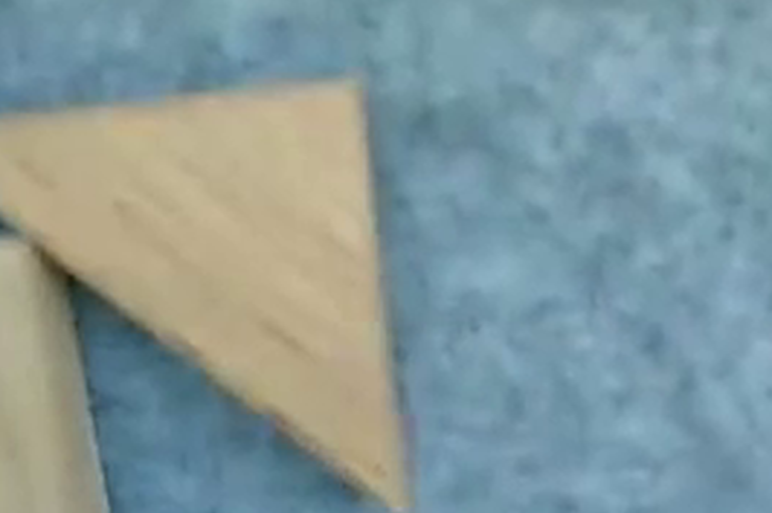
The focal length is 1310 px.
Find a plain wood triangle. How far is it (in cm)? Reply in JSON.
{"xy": [213, 213], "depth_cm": 9.5}
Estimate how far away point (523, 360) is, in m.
0.107
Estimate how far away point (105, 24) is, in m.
0.100
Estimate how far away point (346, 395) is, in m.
0.100
